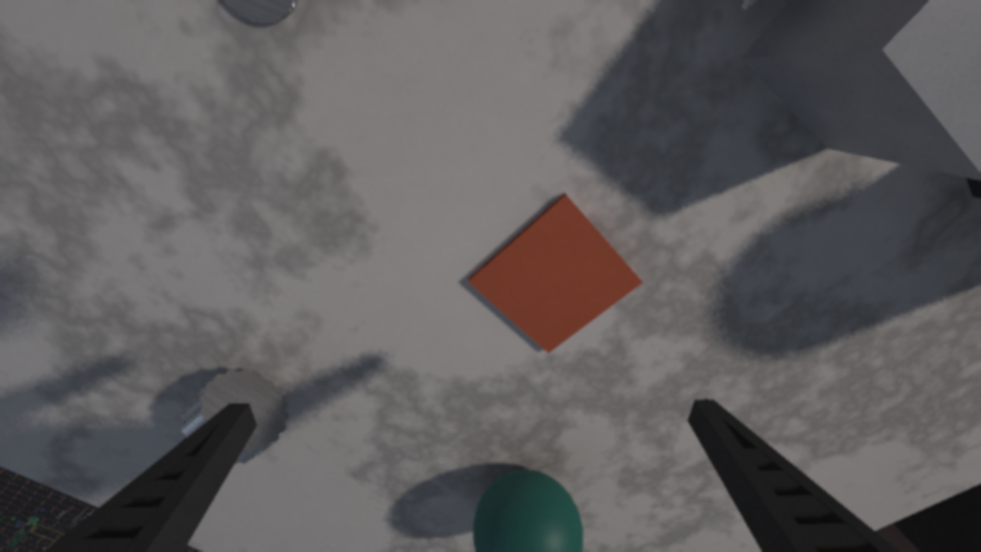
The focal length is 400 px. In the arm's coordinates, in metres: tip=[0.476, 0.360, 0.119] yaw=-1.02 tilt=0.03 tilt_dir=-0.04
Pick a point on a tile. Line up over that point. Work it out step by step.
Tile: pixel (555, 275)
Spot straight below the gripper: (473, 269)
Error right in the picture ≈ 0.034 m
Error up in the picture ≈ -0.001 m
Picture right, in the arm's axes = (cos(yaw), sin(yaw)) = (cos(-1.02), sin(-1.02)) = (0.523, -0.852)
Picture up, in the arm's axes = (-sin(yaw), cos(yaw)) = (0.852, 0.523)
Move = error right × picture right + error up × picture up = 0.034 × (0.523, -0.852) + (-0.001) × (0.852, 0.523) = (0.017, -0.029) m
New position = tip + move = (0.476, 0.360) + (0.017, -0.029) = (0.493, 0.331) m
Length of the move = √(0.017² + (-0.029)²) = 0.034 m
Lined up before the move (within 0.02 m)? 0.034 ≥ 0.02, so no
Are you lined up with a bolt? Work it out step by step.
Bolt: pixel (241, 391)
Spot straight below the gripper: (473, 269)
Error right in the picture ≈ -0.102 m
Error up in the picture ≈ -0.053 m
Picture right, in the arm's axes = (cos(yaw), sin(yaw)) = (cos(-1.02), sin(-1.02)) = (0.523, -0.852)
Picture up, in the arm's axes = (-sin(yaw), cos(yaw)) = (0.852, 0.523)
Move = error right × picture right + error up × picture up = -0.102 × (0.523, -0.852) + (-0.053) × (0.852, 0.523) = (-0.099, 0.059) m
New position = tip + move = (0.476, 0.360) + (-0.099, 0.059) = (0.377, 0.419) m
Length of the move = √((-0.099)² + 0.059²) = 0.115 m
Lined up (within 0.02 m)? 0.115 ≥ 0.02, so no
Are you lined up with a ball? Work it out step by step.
Ball: pixel (528, 515)
Spot straight below the gripper: (473, 269)
Error right in the picture ≈ 0.025 m
Error up in the picture ≈ -0.110 m
Picture right, in the arm's axes = (cos(yaw), sin(yaw)) = (cos(-1.02), sin(-1.02)) = (0.523, -0.852)
Picture up, in the arm's axes = (-sin(yaw), cos(yaw)) = (0.852, 0.523)
Move = error right × picture right + error up × picture up = 0.025 × (0.523, -0.852) + (-0.110) × (0.852, 0.523) = (-0.081, -0.079) m
New position = tip + move = (0.476, 0.360) + (-0.081, -0.079) = (0.395, 0.281) m
Length of the move = √((-0.081)² + (-0.079)²) = 0.113 m
Lined up (within 0.02 m)? 0.113 ≥ 0.02, so no
